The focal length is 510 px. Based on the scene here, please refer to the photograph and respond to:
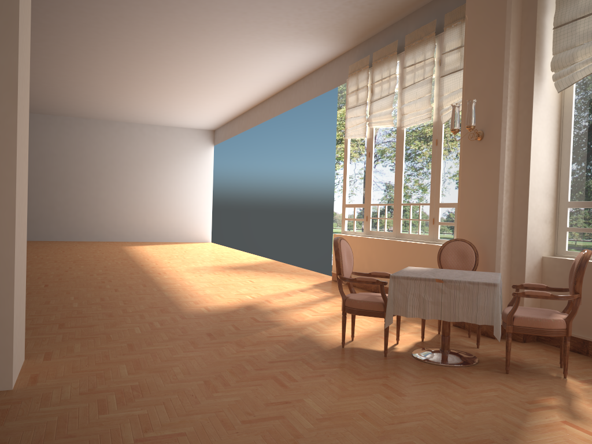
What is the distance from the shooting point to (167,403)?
2.96 m

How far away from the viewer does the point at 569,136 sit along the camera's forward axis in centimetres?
470

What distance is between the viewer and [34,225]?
53.2 ft

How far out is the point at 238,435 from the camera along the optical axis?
2566 millimetres

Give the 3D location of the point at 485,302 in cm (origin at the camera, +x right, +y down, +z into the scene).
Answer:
(135, 53, 365)

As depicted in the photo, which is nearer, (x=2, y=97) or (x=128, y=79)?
(x=2, y=97)

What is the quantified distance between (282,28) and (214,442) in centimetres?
690

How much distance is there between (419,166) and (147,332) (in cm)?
409

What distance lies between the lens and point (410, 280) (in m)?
3.86

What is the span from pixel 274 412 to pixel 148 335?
204 cm

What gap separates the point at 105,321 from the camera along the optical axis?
16.6 feet

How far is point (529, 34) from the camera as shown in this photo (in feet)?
15.4

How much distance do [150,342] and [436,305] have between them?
92.4 inches

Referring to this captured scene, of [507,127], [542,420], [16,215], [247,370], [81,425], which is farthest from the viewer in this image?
[507,127]

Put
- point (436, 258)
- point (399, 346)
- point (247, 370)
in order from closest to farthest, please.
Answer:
1. point (247, 370)
2. point (399, 346)
3. point (436, 258)

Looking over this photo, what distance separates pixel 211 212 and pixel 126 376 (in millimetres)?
15127

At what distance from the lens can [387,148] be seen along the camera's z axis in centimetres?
756

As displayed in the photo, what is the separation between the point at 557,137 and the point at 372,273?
2166 millimetres

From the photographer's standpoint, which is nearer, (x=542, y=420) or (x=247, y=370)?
(x=542, y=420)

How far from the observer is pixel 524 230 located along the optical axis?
4.72 m

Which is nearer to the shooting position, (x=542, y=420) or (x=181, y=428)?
(x=181, y=428)

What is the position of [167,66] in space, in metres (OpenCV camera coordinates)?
(-2.58, -3.25, 10.30)

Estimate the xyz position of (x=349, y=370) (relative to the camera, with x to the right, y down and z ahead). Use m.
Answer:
(0.39, 1.03, 3.70)
